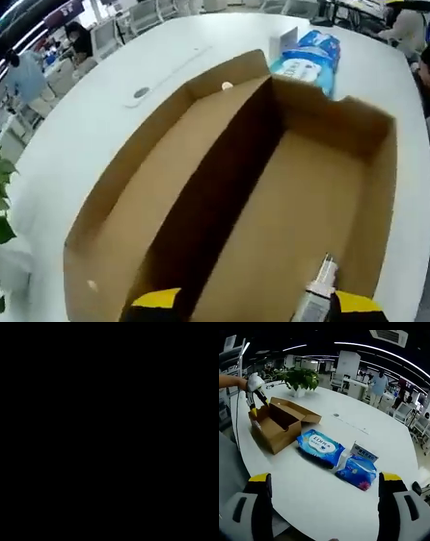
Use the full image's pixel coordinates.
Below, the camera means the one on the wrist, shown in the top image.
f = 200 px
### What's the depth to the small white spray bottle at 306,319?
11.9 centimeters

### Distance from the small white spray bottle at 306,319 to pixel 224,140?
17.6 centimeters

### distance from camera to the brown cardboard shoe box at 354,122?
19.5 centimeters

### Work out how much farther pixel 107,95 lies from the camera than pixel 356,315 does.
44.5 centimeters

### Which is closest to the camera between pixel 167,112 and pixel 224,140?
Pixel 224,140

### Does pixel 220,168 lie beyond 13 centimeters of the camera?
Yes

